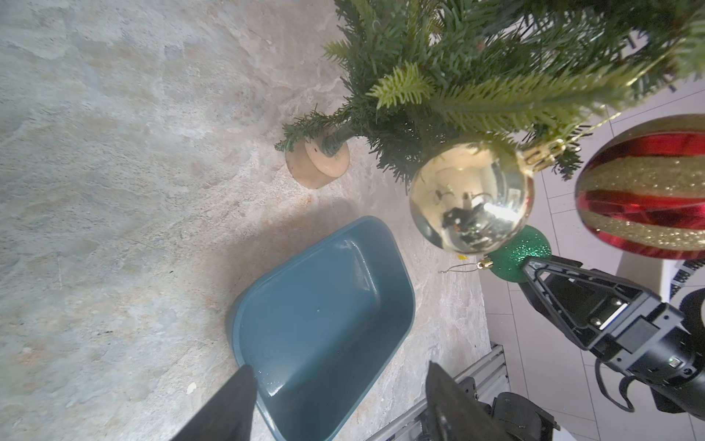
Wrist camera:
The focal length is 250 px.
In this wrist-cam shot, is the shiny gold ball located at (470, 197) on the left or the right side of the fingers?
right
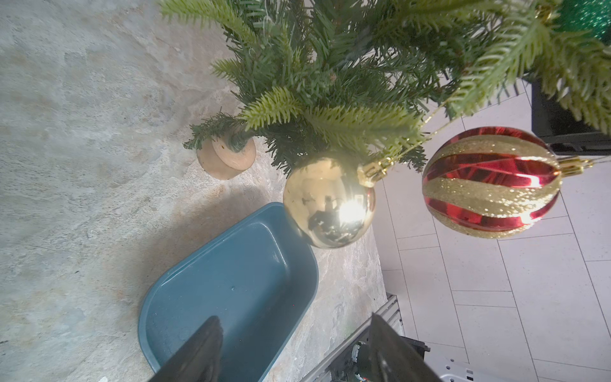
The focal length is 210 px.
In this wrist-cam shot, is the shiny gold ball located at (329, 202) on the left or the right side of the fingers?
right
